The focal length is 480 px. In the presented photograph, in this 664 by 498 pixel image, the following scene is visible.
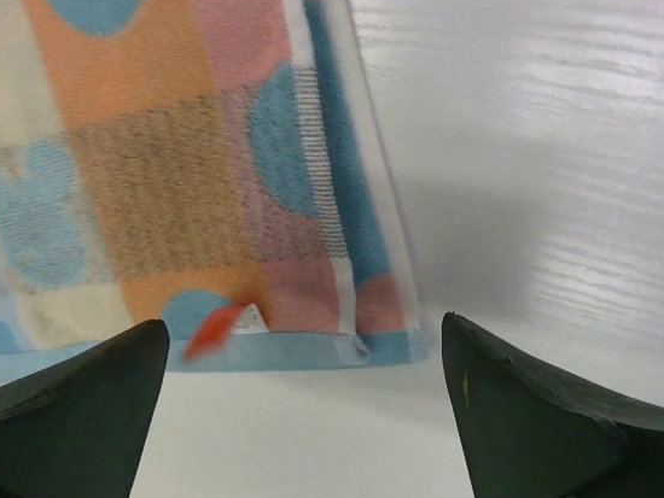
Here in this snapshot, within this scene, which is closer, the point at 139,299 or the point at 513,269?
the point at 513,269

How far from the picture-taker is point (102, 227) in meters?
0.193

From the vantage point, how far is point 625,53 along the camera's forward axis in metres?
0.127

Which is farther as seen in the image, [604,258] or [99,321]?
[99,321]

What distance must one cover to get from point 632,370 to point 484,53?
0.113m

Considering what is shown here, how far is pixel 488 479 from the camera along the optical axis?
0.108m

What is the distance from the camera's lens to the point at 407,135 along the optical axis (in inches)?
5.88

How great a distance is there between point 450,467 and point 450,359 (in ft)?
0.259

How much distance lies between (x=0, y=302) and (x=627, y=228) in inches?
10.64

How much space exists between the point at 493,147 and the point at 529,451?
89 mm

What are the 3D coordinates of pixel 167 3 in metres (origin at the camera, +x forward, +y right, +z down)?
(0.151, -0.052, -0.078)

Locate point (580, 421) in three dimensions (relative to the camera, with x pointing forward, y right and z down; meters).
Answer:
(0.071, 0.037, 0.026)

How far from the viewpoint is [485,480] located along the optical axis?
0.362ft

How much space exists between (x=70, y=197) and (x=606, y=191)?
19.4 cm

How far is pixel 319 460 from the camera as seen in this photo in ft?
0.697

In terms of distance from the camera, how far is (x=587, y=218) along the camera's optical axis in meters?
0.144

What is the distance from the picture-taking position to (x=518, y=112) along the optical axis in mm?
139

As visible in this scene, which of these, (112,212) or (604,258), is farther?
(112,212)

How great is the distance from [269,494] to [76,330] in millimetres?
124

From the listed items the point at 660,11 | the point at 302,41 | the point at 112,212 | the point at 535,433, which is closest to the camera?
the point at 535,433

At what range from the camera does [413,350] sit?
0.177 m

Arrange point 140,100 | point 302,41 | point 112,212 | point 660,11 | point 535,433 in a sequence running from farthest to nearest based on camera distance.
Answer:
1. point 112,212
2. point 140,100
3. point 302,41
4. point 660,11
5. point 535,433

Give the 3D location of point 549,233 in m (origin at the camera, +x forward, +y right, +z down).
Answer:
(0.149, 0.067, -0.005)
